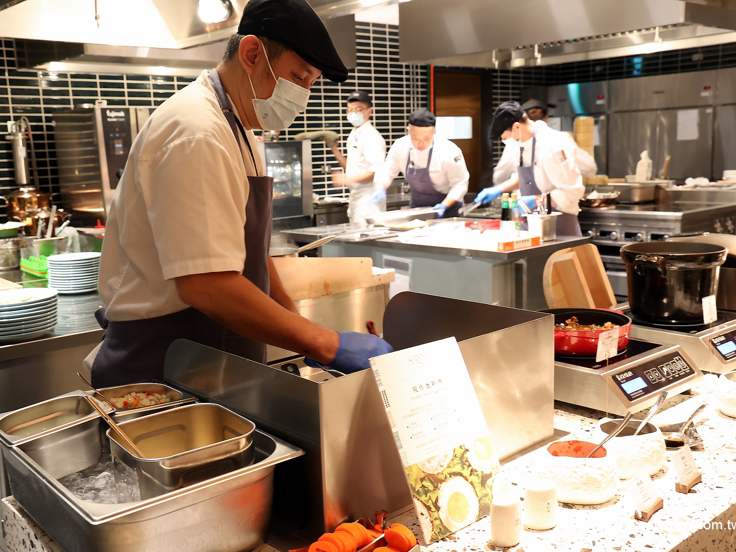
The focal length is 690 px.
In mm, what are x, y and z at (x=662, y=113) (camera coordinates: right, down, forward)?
(3446, -1901, 8118)

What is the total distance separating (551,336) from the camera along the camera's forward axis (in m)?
1.39

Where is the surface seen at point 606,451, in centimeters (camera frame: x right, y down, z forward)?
(43, 32, 126)

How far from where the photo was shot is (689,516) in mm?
1107

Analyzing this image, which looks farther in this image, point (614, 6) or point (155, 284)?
point (614, 6)

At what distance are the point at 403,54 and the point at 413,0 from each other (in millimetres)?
515

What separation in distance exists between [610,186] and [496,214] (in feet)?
3.38

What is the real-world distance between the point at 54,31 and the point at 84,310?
169 cm

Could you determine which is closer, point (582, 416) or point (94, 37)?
point (582, 416)

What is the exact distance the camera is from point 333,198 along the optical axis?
737 cm

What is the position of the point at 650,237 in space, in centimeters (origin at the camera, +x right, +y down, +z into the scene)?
(205, -28, 502)

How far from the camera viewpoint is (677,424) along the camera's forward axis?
143 cm

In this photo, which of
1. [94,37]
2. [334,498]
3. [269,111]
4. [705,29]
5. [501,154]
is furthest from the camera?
[501,154]

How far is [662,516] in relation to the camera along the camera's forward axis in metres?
1.11

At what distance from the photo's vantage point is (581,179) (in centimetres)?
497

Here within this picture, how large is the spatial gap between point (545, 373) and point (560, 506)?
0.30 m

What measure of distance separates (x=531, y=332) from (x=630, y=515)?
37cm

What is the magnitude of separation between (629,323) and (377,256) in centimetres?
298

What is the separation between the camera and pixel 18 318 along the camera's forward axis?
7.50 ft

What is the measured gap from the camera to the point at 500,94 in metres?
9.19

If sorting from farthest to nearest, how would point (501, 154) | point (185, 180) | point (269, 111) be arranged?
1. point (501, 154)
2. point (269, 111)
3. point (185, 180)

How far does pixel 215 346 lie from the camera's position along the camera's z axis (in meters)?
1.54
